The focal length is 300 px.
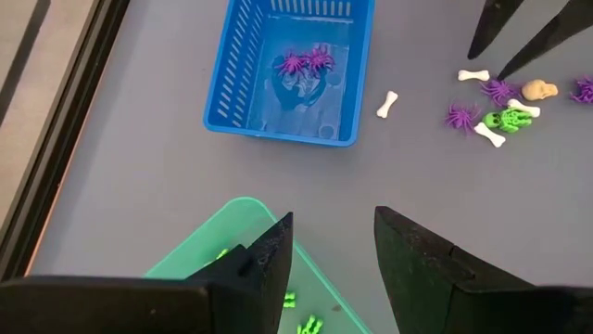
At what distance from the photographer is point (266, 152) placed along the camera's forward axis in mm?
269

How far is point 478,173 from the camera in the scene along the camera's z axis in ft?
0.806

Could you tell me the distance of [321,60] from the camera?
27.3 centimetres

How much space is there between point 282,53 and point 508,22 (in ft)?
0.673

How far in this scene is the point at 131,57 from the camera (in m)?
0.303

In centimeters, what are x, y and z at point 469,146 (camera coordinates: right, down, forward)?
(14.3, -2.0, 25.0)

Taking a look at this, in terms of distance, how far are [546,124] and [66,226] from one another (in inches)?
17.08

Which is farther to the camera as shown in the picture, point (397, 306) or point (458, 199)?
point (458, 199)

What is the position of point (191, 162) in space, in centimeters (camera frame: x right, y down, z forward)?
(-9.9, -0.6, 27.6)

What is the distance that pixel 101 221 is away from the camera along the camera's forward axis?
27.5 cm

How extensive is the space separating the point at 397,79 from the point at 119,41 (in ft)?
0.924

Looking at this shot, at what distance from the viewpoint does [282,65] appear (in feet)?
0.910

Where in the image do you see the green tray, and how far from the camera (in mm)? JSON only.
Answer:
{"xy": [232, 231], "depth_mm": 254}

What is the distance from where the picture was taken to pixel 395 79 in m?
0.268

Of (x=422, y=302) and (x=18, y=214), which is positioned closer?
(x=422, y=302)

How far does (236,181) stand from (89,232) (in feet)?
0.480

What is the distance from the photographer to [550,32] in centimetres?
18.4

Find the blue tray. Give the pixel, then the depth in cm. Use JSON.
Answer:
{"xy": [232, 88], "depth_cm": 24.6}

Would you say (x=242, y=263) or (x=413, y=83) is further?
(x=413, y=83)
